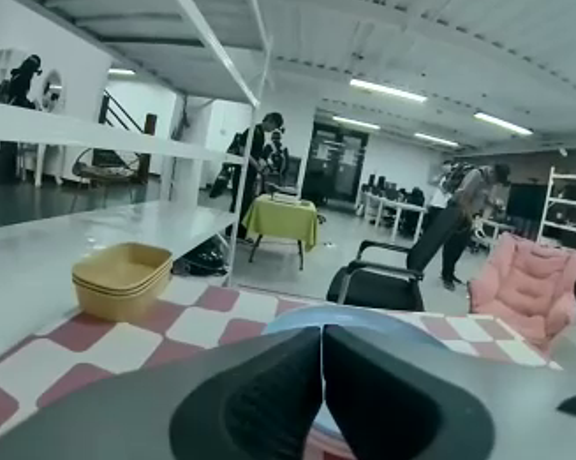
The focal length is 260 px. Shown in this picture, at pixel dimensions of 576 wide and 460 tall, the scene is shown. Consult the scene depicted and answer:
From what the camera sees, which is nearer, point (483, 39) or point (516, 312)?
point (516, 312)

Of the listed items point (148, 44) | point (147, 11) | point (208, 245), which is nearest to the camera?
point (147, 11)

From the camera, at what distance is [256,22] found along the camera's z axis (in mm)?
1293

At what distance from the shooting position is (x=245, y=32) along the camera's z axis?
1451mm

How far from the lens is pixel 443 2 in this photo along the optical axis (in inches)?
68.57

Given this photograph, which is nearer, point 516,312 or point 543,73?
point 516,312

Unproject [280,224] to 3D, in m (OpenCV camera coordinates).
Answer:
(-0.071, -0.051, 2.609)

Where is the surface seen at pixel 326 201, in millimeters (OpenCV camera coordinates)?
(700, -511, 4766)

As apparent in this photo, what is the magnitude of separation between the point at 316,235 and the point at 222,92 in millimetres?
1578

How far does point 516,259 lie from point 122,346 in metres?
2.12

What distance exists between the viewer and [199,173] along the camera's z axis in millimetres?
2201

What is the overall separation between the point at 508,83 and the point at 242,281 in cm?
436.6

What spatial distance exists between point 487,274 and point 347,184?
344.7cm

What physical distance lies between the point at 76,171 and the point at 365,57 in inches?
151.11

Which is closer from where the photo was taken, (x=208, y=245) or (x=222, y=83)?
(x=222, y=83)

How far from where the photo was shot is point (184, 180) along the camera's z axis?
6.696 ft

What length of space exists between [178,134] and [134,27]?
117.7 cm

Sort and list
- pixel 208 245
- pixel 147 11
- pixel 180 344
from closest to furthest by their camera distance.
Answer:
pixel 180 344 → pixel 147 11 → pixel 208 245

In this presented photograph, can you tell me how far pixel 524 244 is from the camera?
4.841 feet

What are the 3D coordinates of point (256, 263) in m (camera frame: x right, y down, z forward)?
(-0.326, 0.344, 2.739)

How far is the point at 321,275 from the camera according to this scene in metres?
2.70

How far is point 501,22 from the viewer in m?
1.65

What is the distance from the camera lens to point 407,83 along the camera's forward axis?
12.701 ft
